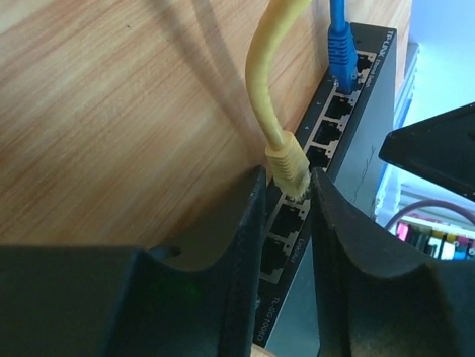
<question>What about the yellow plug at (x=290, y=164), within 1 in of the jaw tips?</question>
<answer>yes</answer>
